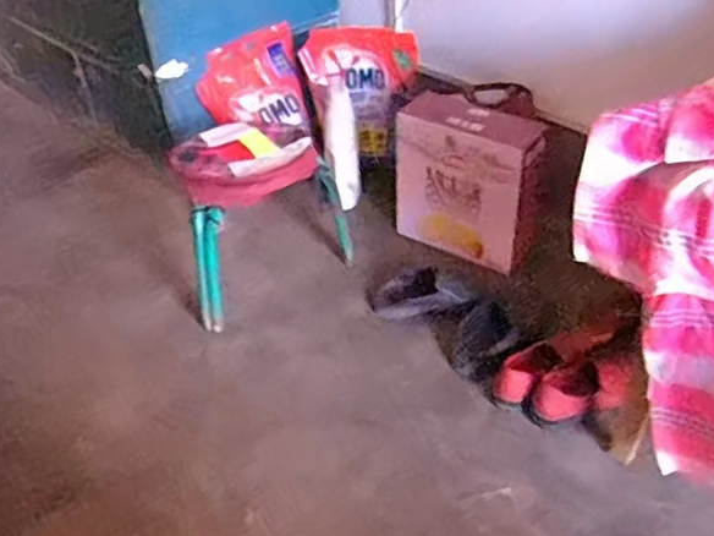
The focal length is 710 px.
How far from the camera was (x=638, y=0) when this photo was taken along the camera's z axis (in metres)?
1.401

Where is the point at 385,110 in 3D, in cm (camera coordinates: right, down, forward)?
(6.8, -37.0, 166.9)

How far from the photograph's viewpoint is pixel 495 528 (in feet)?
3.434

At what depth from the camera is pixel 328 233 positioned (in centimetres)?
155.4

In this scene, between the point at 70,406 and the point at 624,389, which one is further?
the point at 70,406

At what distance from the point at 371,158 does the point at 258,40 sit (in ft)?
1.248

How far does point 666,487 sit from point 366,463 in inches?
18.69

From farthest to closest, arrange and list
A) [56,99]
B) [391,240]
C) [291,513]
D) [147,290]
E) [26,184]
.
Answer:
[26,184], [56,99], [391,240], [147,290], [291,513]

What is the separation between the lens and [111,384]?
4.404ft

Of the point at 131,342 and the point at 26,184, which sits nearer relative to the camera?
the point at 131,342

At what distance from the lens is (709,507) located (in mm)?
1031

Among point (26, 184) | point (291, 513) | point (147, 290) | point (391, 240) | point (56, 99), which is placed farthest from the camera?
point (26, 184)

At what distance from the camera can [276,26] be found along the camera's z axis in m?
1.708

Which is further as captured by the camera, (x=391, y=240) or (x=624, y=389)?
(x=391, y=240)

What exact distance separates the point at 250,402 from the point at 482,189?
60.4 centimetres

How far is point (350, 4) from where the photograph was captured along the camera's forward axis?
1.773 meters

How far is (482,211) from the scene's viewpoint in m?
1.438

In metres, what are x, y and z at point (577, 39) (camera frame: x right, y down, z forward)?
(0.505, -0.523, 1.589)

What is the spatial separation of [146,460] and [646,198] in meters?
0.891

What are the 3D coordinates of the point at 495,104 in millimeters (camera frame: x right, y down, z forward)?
(303, -357, 1532)

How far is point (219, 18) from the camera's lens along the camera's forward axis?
164.7 cm

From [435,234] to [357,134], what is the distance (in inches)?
13.04

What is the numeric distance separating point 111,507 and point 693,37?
1.345 metres
